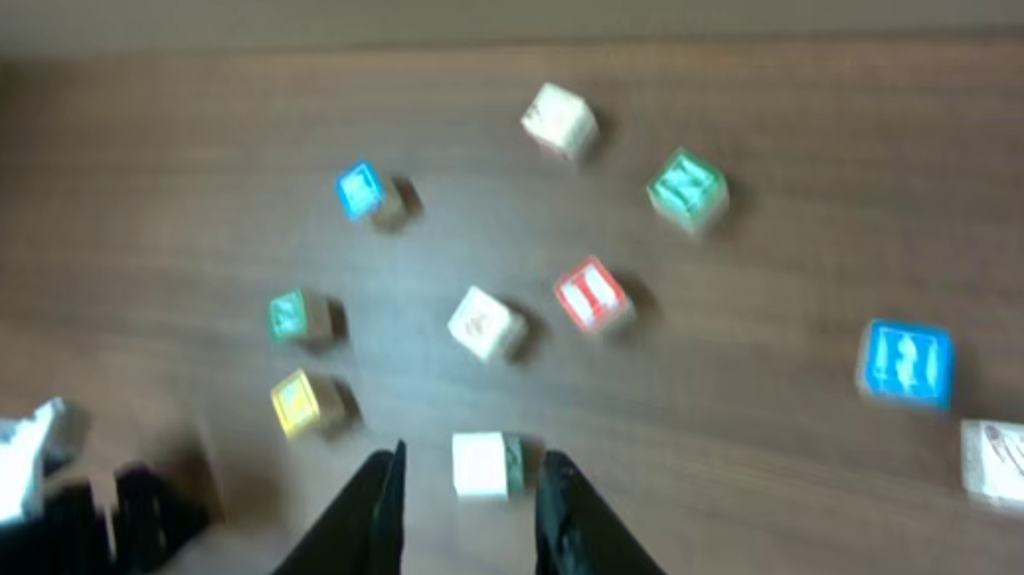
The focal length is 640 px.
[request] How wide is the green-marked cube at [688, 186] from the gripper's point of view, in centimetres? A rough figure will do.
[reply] Around 4 cm across.
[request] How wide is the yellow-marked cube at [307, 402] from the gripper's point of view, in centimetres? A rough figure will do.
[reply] Around 4 cm across.
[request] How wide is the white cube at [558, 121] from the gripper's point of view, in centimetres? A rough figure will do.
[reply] Around 4 cm across.
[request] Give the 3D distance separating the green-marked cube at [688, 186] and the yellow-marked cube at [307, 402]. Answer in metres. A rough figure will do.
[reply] 0.27 m or so.
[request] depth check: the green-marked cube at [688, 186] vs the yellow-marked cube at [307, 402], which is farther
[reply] The yellow-marked cube is farther.
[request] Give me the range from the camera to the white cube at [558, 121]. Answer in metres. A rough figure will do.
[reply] 0.39 m from the camera.
